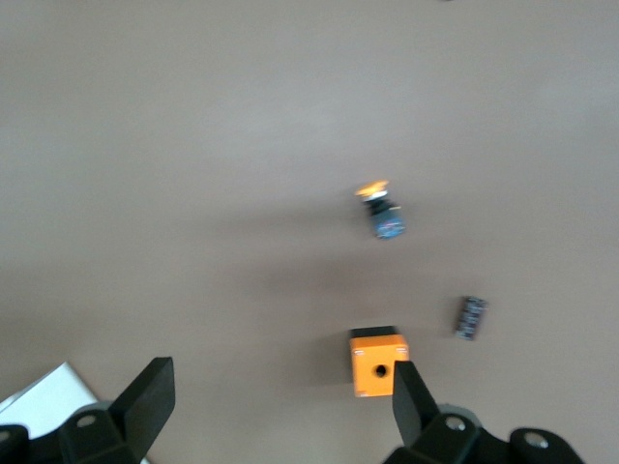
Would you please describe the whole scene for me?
The camera looks at a plain surface with a few small objects spread out on it, and the picture is somewhat blurry. An orange and black block sits near the right gripper finger, with a small dark item to its right and a blue item with a yellow top further up. The black gripper fingers reach in from the bottom, and part of a white object shows at the lower left.
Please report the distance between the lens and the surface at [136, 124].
around 52.0 cm
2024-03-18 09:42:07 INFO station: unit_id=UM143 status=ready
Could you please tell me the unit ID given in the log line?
The unit ID in the log line is UM143.
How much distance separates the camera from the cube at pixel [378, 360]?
around 51.7 cm
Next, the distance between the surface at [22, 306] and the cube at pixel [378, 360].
around 54.6 cm
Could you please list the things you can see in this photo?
I can see an orange and black block, a small blue and black item with a yellow top, a small dark rectangular item, part of a white object, and two black gripper fingers.
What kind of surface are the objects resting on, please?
A plain greyish surface.
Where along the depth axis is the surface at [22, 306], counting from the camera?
around 57.3 cm
